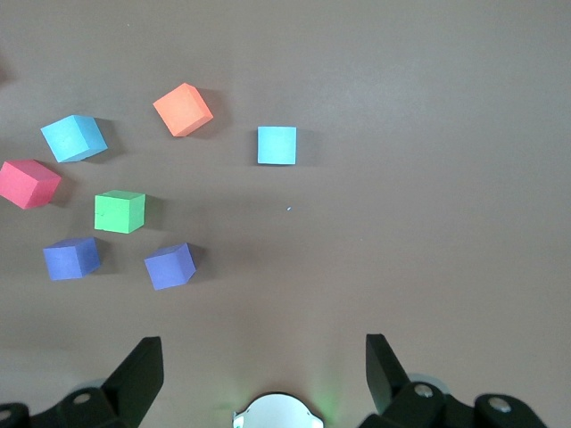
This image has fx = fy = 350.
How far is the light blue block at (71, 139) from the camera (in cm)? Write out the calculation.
Physical size ≈ 8.0 cm
Opposite edges: (51, 148), (97, 128)
Size in the image = √((97 - 51)² + (148 - 128)²) = 50 px
Distance from the camera = focal length × physical size / size in the image = 350 × 8.0 / 50 = 56.0 cm
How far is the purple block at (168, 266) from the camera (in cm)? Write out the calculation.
Physical size ≈ 7.6 cm
Opposite edges: (149, 273), (192, 260)
Size in the image = √((192 - 149)² + (273 - 260)²) = 45 px
Distance from the camera = focal length × physical size / size in the image = 350 × 7.6 / 45 = 59.1 cm
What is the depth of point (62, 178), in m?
0.63
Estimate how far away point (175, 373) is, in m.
0.72
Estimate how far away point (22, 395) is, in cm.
74.3
